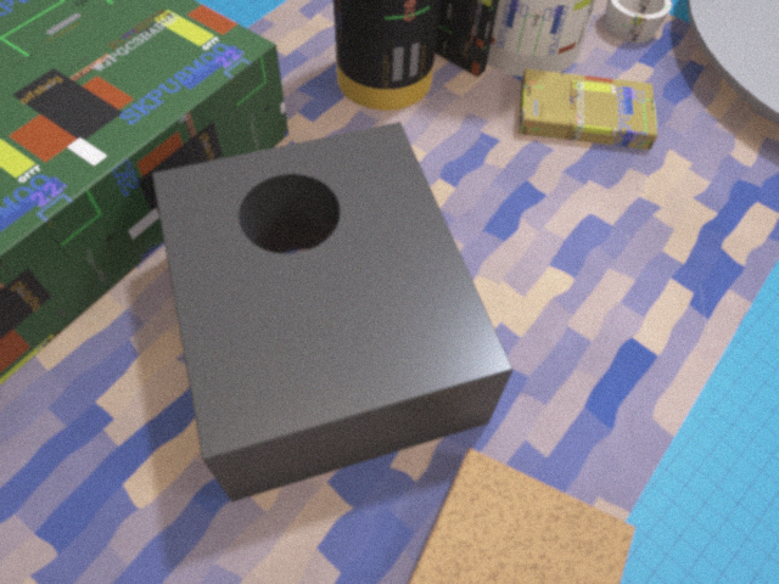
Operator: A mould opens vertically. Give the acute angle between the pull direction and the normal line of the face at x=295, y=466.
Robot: 90 degrees
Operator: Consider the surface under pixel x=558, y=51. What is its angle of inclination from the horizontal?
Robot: 89 degrees
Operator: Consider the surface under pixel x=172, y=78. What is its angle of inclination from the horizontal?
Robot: 0 degrees
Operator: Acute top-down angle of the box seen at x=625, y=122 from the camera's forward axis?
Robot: 85 degrees
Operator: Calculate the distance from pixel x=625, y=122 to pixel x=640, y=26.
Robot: 3.3 inches
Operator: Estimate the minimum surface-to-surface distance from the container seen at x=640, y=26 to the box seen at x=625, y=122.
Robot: 1.9 inches
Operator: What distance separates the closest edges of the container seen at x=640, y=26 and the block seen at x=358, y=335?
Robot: 7.4 inches
